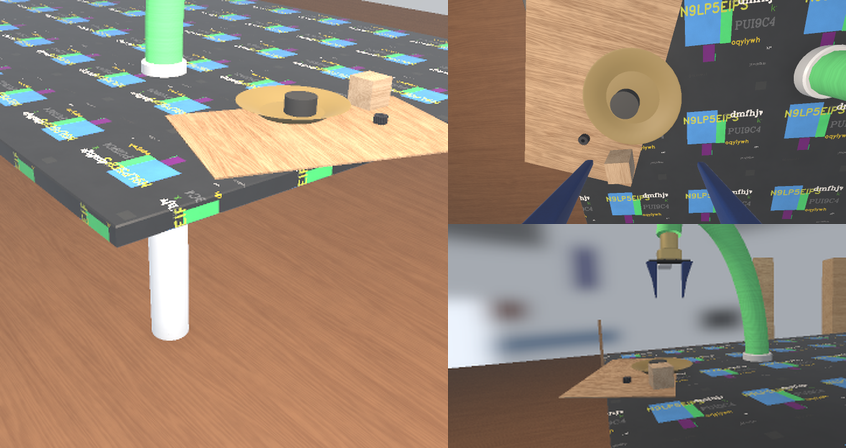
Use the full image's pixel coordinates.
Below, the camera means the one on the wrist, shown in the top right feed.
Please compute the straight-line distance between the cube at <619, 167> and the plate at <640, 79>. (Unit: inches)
6.8 in.
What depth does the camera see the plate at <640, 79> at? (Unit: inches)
12.4 in.
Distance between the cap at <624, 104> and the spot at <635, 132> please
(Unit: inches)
2.8 in.
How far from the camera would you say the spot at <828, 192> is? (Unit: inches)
15.1 in.
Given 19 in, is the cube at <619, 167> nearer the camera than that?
Yes.
